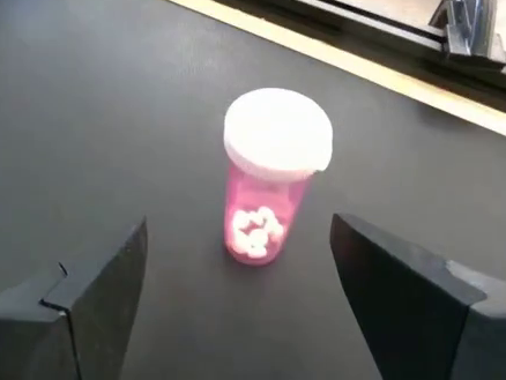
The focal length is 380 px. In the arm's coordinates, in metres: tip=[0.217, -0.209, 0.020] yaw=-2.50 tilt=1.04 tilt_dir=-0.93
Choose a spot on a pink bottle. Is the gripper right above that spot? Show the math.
Pink bottle: at (273, 178)
Where the gripper would land: (249, 231)
Error right in the image ≈ 0.004 m
Error up in the image ≈ 0.000 m
Image right, in the arm's axes = (cos(yaw), sin(yaw)) = (cos(-2.50), sin(-2.50)) = (-0.801, -0.598)
Image up, in the arm's axes = (-sin(yaw), cos(yaw)) = (0.598, -0.801)
Move = error right · image right + error up · image up = 0.004 · (-0.801, -0.598) + 0.000 · (0.598, -0.801) = (-0.003, -0.002) m
New position = tip + move = (0.217, -0.209) + (-0.003, -0.002) = (0.214, -0.211) m
Distance to move = √((-0.003)² + (-0.002)²) = 0.004 m
Lined up (within 0.02 m)? 0.004 < 0.02, so yes
